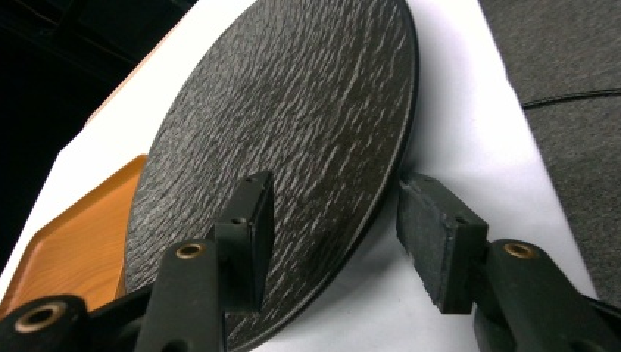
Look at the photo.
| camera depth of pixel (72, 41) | 1334 millimeters |
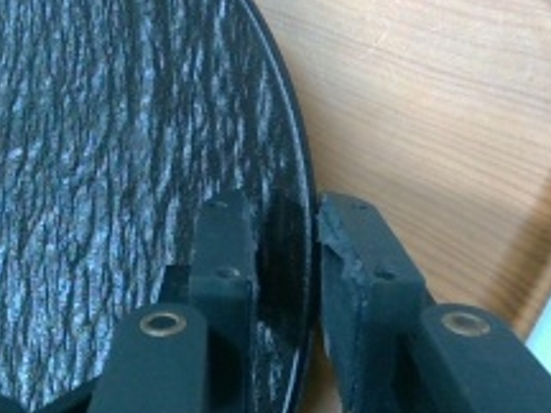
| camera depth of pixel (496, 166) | 117 millimeters |
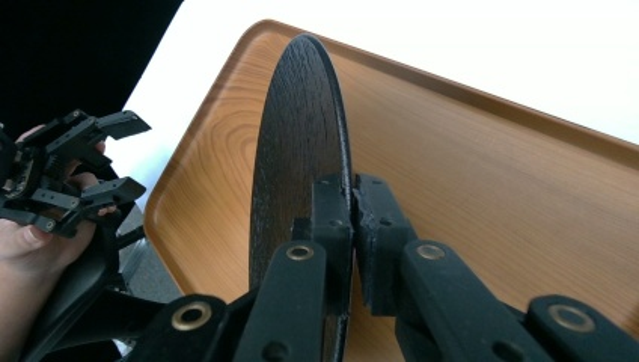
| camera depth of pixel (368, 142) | 250 millimeters |
